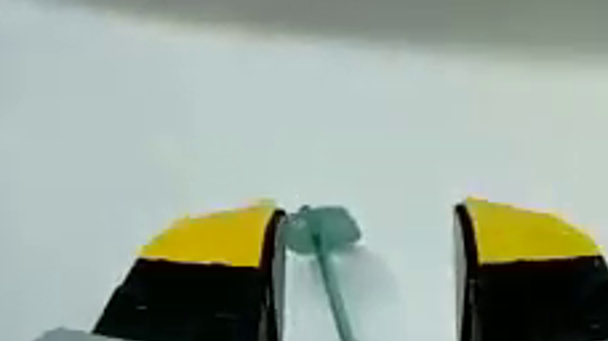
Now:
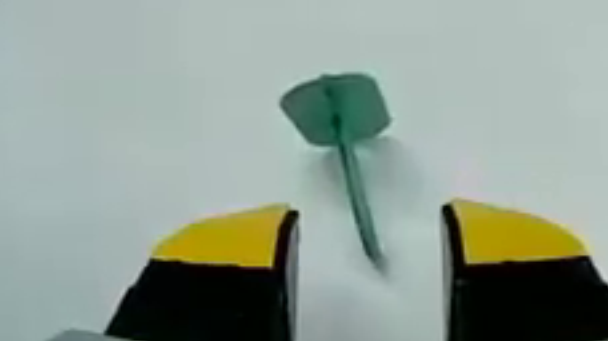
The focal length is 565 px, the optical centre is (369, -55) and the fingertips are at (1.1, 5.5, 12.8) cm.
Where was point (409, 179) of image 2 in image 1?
[379, 280]
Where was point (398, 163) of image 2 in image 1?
[372, 270]
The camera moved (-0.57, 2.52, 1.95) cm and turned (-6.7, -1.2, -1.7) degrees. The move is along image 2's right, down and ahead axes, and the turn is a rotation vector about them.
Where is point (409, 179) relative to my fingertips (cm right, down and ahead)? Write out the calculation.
Same point in image 1: (379, 280)
Lens distortion: too large to triangulate
Depth by eye ≈ 14.9 cm
Right of the camera ≈ 1.1 cm
Down from the camera ≈ 6.6 cm
Offset = (right, down, depth) − fingertips = (1.1, 6.6, 14.9) − (1.1, 5.5, 12.8) = (0.0, 1.1, 2.1) cm
If I closed now, would that point be between the fingertips? no
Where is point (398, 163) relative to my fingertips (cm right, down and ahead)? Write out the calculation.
Same point in image 1: (372, 270)
Lens distortion: too large to triangulate
Depth by eye ≈ 15.4 cm
Right of the camera ≈ 0.9 cm
Down from the camera ≈ 6.3 cm
Offset = (right, down, depth) − fingertips = (0.9, 6.3, 15.4) − (1.1, 5.5, 12.8) = (-0.2, 0.8, 2.6) cm
If I closed now, would that point be between the fingertips? no
